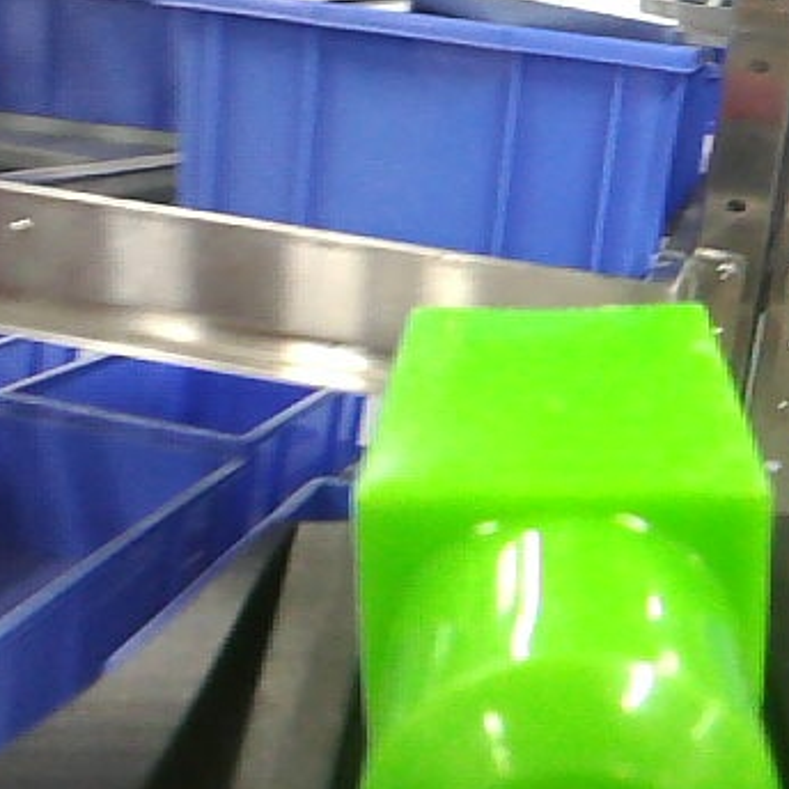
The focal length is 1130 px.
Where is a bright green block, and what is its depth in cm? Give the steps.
Position in the image: (563, 494)
Edge pixels: (361, 588), (767, 588)
Span in pixels = 767 - 361 = 406 px
True span ≈ 3.1 cm
Distance = focal length * true span / span in pixels = 1130 * 3.1 / 406 = 8.6 cm
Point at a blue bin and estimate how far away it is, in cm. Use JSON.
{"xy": [3, 544], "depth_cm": 105.2}
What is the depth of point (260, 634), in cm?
9.3
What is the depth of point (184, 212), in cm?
71.8
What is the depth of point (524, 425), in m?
0.091
